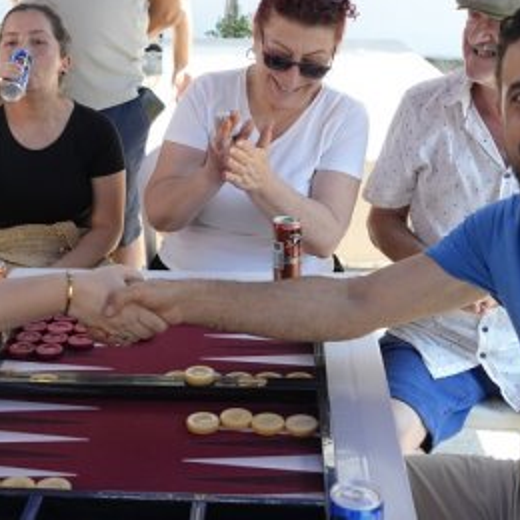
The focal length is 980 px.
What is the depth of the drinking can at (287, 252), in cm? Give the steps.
Endpoints: (286, 216), (287, 279)
True span ≈ 14.3 cm
Span in pixels = √((287 − 286)² + (279 − 216)²) = 63 px
Distance = focal length × true span / span in pixels = 980 × 14.3 / 63 = 222.4 cm
